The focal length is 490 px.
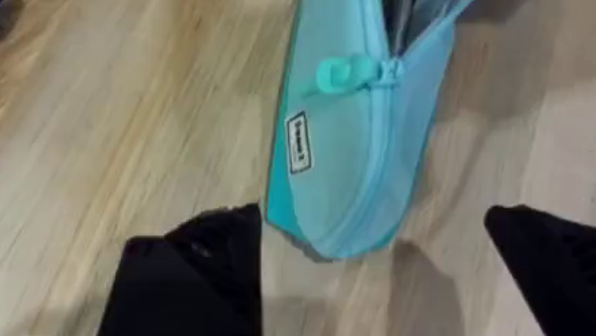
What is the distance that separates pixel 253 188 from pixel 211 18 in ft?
0.401

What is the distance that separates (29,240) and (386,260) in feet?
0.690

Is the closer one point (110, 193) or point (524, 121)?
point (110, 193)

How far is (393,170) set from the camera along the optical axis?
0.815 feet

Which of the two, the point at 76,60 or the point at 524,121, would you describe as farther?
the point at 524,121

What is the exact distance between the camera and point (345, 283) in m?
0.295

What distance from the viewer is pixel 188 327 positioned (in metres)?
0.131

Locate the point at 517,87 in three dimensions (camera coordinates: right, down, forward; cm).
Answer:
(15.1, -5.5, 35.5)

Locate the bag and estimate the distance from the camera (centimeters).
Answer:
(356, 121), 22.9 centimeters

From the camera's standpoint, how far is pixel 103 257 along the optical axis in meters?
0.277

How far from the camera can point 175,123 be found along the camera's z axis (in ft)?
1.011

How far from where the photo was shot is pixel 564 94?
14.14 inches

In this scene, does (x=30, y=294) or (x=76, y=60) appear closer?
(x=30, y=294)

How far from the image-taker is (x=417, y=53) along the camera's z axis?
9.27 inches

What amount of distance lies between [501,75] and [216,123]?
20.1cm

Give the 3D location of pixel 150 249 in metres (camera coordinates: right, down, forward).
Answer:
(-0.047, 0.026, 0.153)

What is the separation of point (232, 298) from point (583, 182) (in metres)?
0.286

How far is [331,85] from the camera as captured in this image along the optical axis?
232 mm
